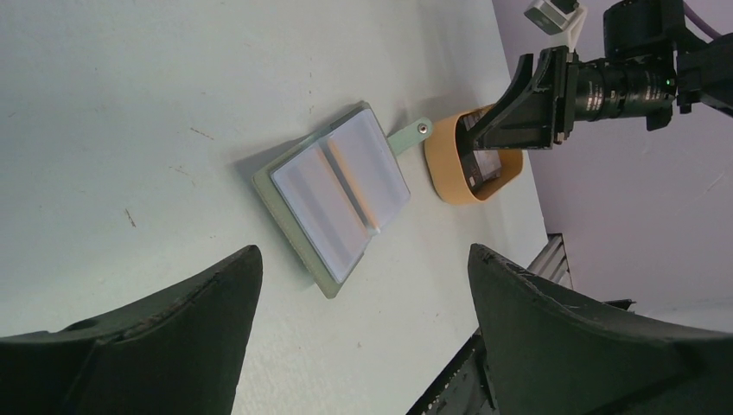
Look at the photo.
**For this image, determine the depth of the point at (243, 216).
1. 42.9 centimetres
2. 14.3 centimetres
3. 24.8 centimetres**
3. 24.8 centimetres

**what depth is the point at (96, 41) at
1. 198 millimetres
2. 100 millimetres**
1. 198 millimetres

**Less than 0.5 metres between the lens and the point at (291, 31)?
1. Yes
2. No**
1. Yes

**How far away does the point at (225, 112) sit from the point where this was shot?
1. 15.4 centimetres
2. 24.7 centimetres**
2. 24.7 centimetres

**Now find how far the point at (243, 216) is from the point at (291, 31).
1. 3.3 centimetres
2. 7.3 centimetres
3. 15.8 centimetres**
3. 15.8 centimetres

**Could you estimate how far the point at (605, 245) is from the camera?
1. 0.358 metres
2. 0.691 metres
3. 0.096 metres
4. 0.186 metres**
2. 0.691 metres

